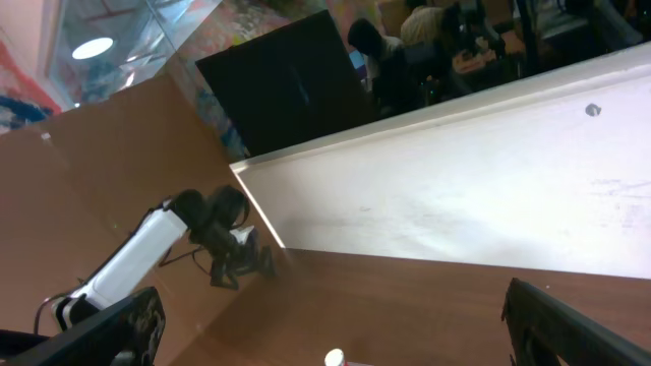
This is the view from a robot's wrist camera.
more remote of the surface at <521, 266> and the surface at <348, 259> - The surface at <348, 259>
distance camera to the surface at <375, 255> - 38.4 inches
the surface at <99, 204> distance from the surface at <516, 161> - 38.9 inches
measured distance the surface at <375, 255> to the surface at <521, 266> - 15.1 inches
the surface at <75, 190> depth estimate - 33.0 inches
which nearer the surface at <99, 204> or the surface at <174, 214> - The surface at <174, 214>
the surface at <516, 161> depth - 23.4 inches
